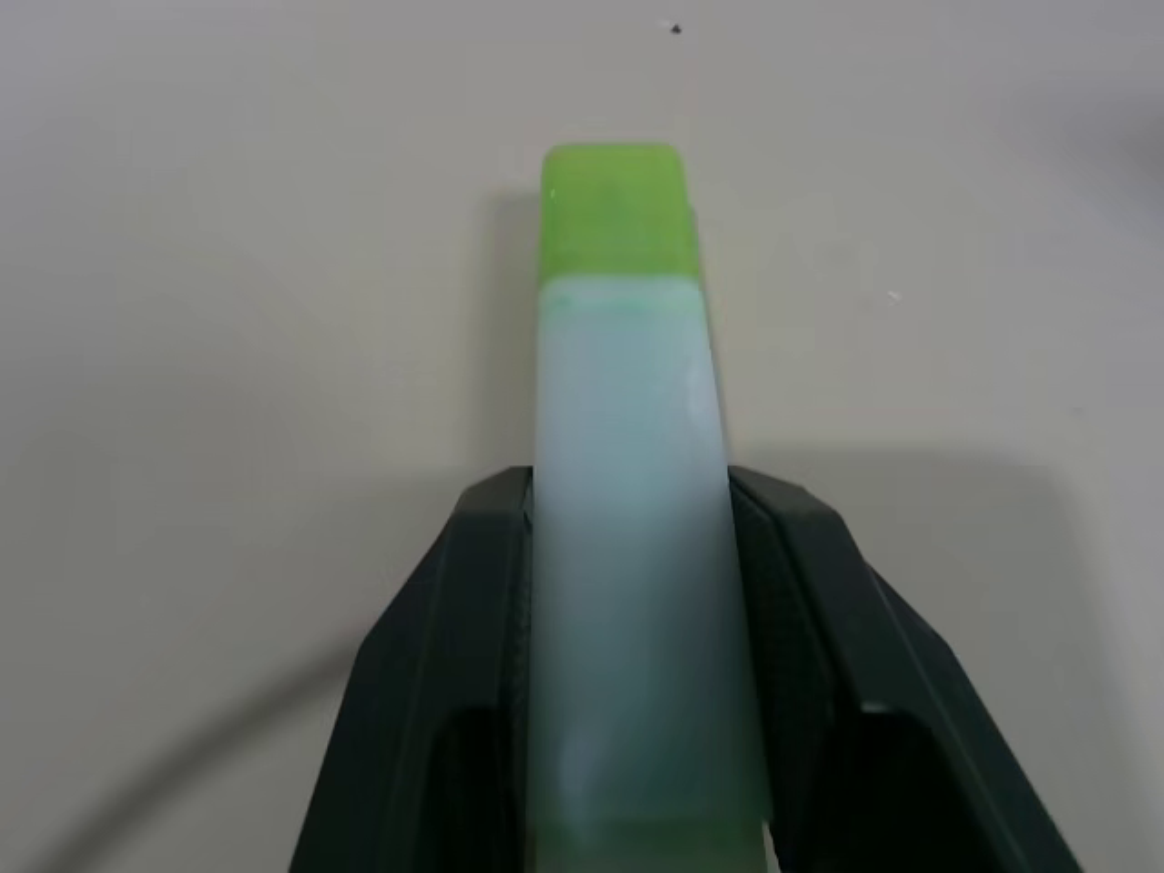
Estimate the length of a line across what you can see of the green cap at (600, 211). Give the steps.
Physical span ≈ 2.3 cm
Endpoints: (542, 214), (687, 209)
Apparent span = sqrt((687 - 542)^2 + (214 - 209)^2) = 145 px
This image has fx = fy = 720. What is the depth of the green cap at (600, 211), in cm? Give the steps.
Distance = focal length * physical span / apparent span = 720 * 2.3 / 145 = 11.4 cm
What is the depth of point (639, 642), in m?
0.077
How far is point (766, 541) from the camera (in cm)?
7.5
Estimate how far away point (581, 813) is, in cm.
7.0
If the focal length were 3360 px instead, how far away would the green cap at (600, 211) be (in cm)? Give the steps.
Distance = focal length * physical span / apparent span = 3360 * 2.3 / 145 = 53.3 cm
